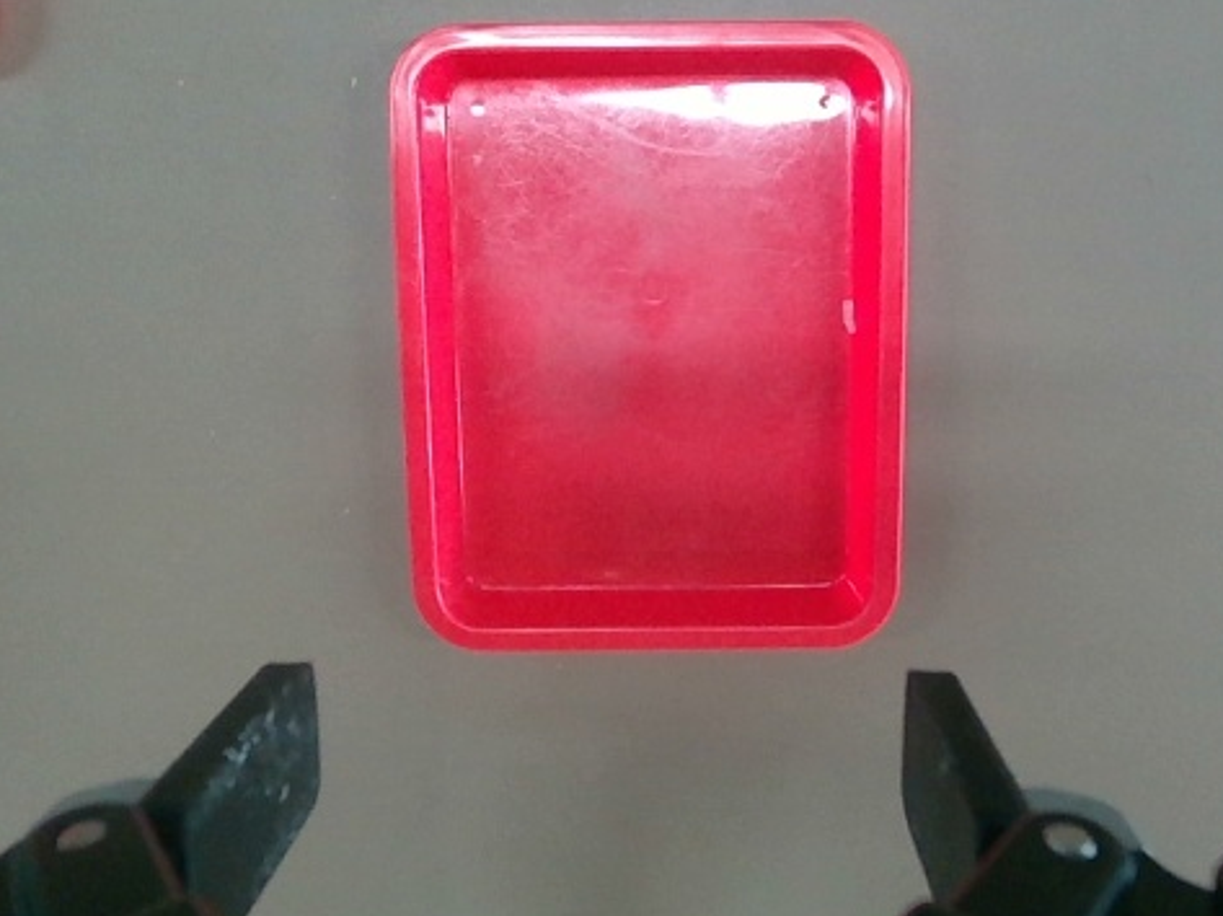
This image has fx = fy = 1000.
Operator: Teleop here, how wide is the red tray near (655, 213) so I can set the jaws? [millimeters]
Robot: About 267mm, judging by the image.
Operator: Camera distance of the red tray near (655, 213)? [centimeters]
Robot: The camera is 54.5cm from the red tray near (655, 213).
